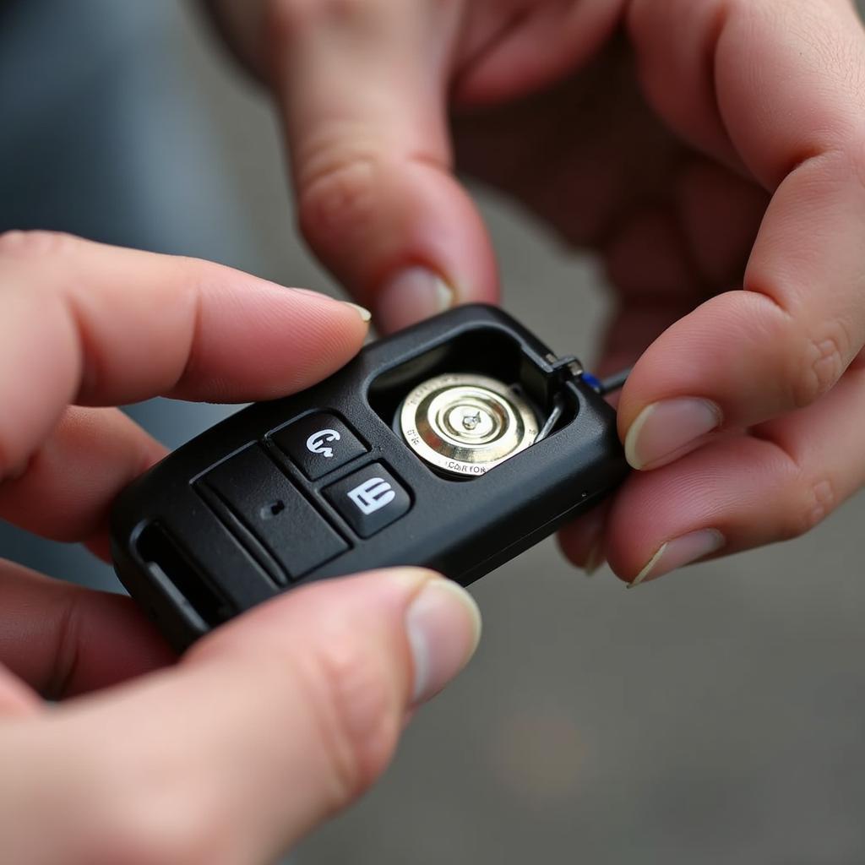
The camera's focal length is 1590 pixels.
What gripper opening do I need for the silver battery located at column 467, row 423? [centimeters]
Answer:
1.9 cm
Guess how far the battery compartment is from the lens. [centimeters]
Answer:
22.6 cm
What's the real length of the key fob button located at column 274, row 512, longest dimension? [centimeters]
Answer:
1.8 cm
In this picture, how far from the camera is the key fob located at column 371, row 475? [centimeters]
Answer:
20.3 cm
